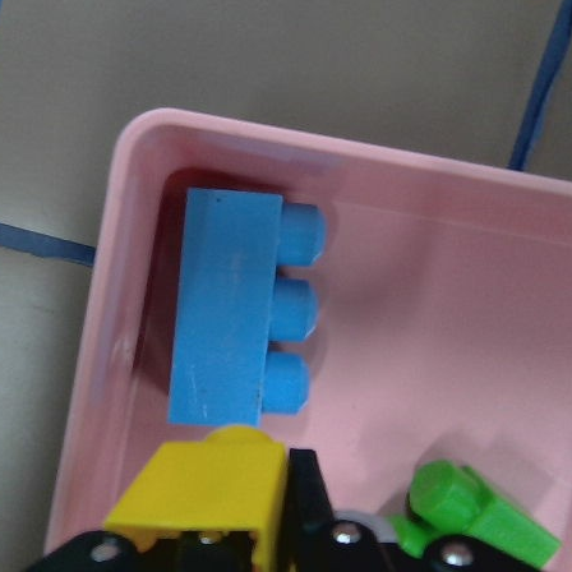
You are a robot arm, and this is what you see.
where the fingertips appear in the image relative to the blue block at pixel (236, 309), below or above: below
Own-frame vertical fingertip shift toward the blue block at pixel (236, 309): up
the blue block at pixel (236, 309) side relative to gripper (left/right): left
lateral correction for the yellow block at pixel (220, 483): 0.014 m left
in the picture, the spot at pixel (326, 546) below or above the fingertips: below
